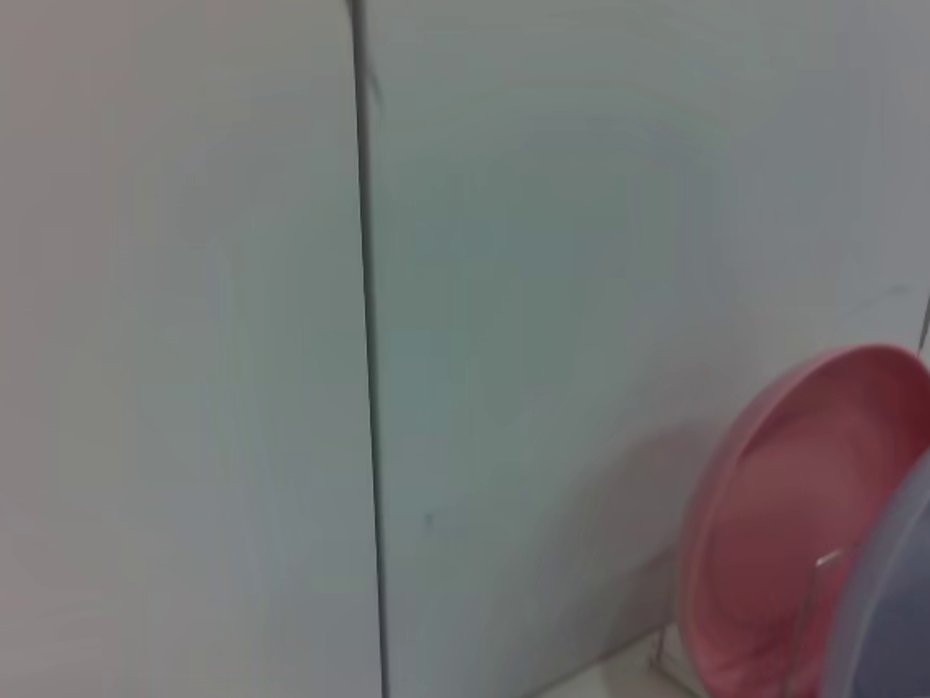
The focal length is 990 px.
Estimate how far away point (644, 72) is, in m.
0.42
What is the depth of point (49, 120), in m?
0.30
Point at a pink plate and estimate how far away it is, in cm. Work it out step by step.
Location: (793, 538)
Endpoints: (712, 697), (871, 344)
Size in the image = sqrt((871 - 712)^2 + (697 - 344)^2) = 387 px
Physical size: about 18.1 cm
Distance from the camera = focal length * physical size / size in the image = 990 * 18.1 / 387 = 46.3 cm
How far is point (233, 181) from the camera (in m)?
0.34
